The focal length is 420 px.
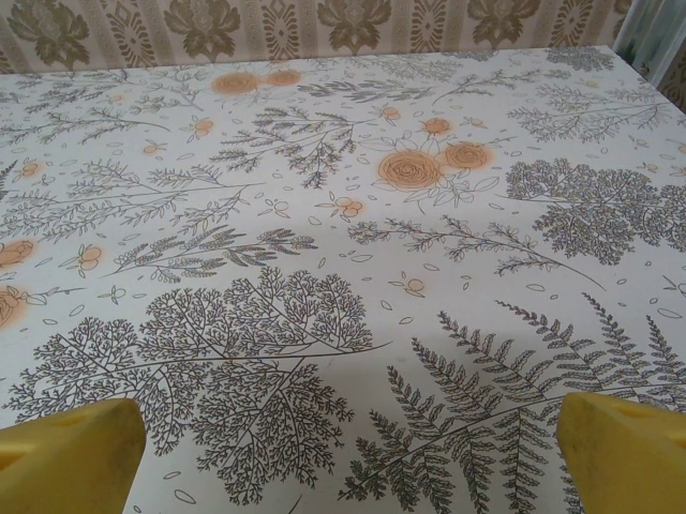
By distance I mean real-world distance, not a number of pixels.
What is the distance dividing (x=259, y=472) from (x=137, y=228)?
15.6 centimetres

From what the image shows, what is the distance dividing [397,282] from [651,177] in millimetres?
185

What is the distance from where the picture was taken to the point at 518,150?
0.923 feet

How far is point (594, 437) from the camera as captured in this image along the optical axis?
0.082 m

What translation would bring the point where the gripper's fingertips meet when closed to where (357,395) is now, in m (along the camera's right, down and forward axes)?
(0.003, 0.022, 0.079)

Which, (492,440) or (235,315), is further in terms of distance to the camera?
(235,315)

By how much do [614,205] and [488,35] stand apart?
0.255 m

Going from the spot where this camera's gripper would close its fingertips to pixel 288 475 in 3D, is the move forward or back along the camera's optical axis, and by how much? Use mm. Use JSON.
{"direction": "forward", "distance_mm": 59}

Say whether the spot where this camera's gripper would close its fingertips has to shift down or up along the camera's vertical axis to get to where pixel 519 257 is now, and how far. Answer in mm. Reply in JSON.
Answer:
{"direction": "up", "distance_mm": 35}

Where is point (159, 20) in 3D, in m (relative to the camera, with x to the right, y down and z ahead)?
(-0.174, -0.219, 0.385)

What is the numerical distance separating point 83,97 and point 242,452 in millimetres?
328

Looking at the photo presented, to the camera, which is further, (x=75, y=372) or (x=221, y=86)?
(x=221, y=86)

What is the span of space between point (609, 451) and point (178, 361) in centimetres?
16.3

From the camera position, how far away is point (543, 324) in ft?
0.630

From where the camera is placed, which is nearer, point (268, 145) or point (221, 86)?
point (268, 145)

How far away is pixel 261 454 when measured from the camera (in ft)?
0.517

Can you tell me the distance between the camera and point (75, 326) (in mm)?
197

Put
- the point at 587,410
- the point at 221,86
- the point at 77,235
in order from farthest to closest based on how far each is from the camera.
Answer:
the point at 221,86, the point at 77,235, the point at 587,410

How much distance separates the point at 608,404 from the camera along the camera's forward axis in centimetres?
8.2

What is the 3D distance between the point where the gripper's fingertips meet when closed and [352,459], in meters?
0.074

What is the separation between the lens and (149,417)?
0.550 ft

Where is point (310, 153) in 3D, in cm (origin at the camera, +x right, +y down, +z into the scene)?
(-2.4, -7.0, 28.4)

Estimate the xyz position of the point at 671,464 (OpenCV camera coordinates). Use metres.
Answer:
(0.050, 0.032, 0.063)

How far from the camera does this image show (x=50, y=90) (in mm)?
352

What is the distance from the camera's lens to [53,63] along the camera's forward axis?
1.333 ft

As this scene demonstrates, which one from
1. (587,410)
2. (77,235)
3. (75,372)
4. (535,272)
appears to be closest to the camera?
(587,410)

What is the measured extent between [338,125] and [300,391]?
201 mm
